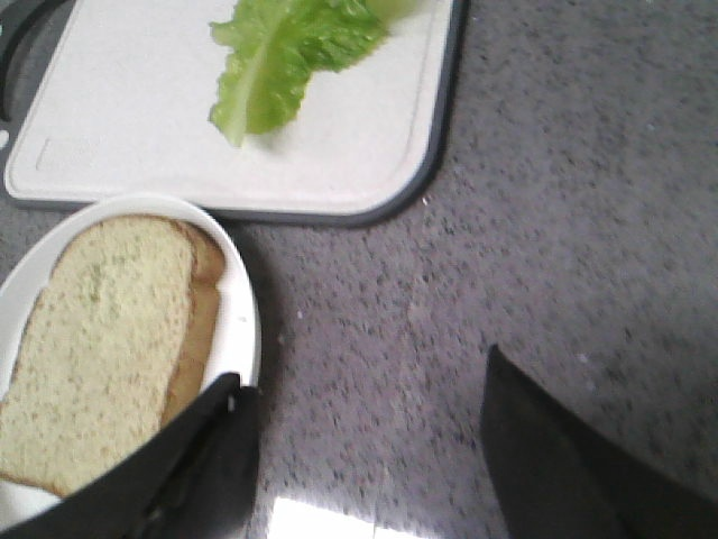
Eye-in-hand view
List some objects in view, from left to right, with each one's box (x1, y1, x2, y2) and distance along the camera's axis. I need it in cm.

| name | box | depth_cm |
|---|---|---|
| bread slice | [0, 216, 224, 496] | 27.2 |
| white plate | [0, 193, 260, 529] | 26.7 |
| white cutting board | [4, 0, 458, 218] | 37.4 |
| green lettuce leaf | [210, 0, 387, 146] | 31.1 |

